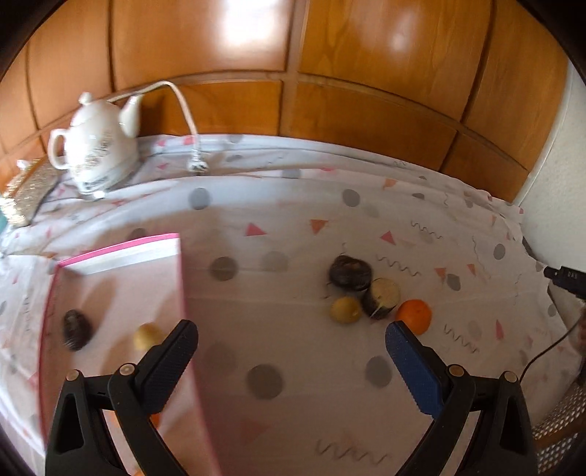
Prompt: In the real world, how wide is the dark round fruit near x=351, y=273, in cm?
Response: 4.3 centimeters

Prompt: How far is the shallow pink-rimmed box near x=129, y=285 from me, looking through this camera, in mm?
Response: 189 millimeters

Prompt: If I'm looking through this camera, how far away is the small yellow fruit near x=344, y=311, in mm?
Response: 192 millimeters

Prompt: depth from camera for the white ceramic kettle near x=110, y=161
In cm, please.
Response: 25.9 centimeters

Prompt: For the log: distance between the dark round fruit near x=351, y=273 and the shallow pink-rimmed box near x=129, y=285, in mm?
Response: 228 millimeters

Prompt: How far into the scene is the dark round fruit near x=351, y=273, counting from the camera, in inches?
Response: 8.3 inches

